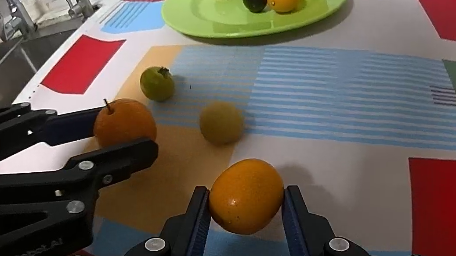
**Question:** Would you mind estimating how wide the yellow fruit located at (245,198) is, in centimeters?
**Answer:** 2.9 centimeters

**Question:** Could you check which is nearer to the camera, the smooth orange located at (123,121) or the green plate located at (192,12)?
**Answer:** the smooth orange

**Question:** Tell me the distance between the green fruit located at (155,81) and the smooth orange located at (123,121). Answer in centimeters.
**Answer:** 6.9 centimeters

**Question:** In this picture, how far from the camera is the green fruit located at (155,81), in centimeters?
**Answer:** 19.7 centimeters

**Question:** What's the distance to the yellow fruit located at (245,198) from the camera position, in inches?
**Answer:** 4.1 inches

